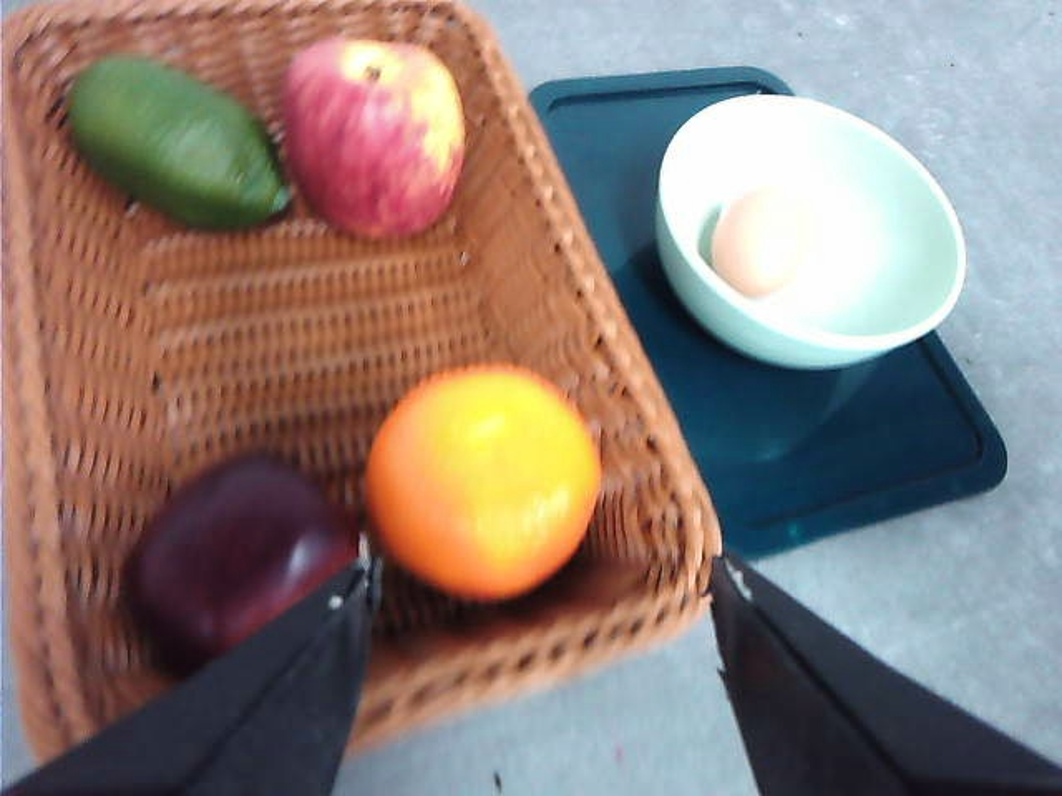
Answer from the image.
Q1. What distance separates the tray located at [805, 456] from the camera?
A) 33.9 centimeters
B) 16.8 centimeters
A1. A

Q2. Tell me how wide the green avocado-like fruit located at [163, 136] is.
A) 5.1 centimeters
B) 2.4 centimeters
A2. A

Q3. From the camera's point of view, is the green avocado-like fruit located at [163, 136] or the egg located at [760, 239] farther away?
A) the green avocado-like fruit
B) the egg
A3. B

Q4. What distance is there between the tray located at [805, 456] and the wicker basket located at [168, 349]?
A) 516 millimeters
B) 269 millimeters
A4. B

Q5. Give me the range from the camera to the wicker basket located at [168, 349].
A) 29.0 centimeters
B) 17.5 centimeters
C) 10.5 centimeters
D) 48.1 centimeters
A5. A

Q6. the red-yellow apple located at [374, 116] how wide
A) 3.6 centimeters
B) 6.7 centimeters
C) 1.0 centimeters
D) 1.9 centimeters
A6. B

